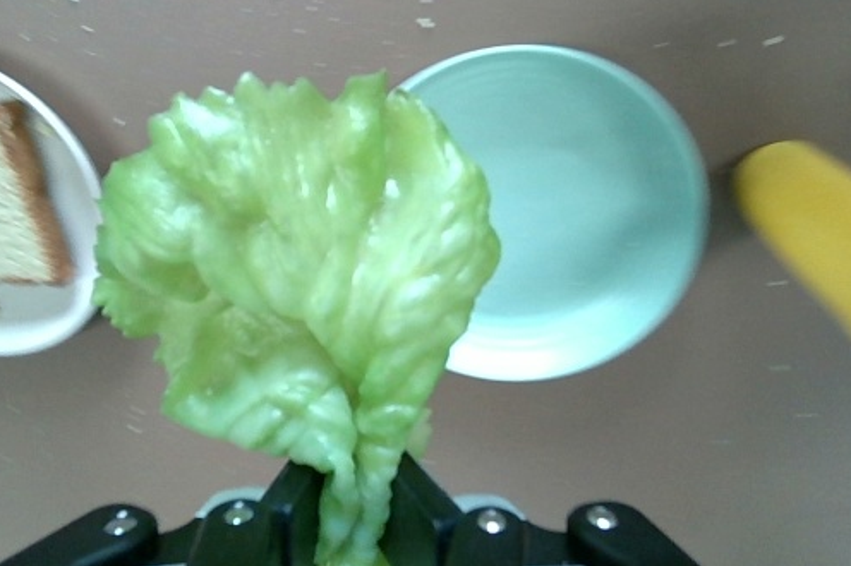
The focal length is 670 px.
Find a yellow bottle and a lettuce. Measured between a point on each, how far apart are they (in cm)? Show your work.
Yellow bottle: pixel (850, 252), depth: about 25.2 cm
Lettuce: pixel (301, 311), depth: about 12.1 cm
Difference in the image plane: about 19.0 cm
Depth difference = 25.2 - 12.1 = 13.1 cm
Straight-line distance = sqrt(difference in the image plane^2 + depth difference^2) = sqrt(19.0^2 + 13.1^2) = 23.1 cm
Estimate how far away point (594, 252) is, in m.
0.388
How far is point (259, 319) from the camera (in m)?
0.126
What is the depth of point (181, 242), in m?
0.119
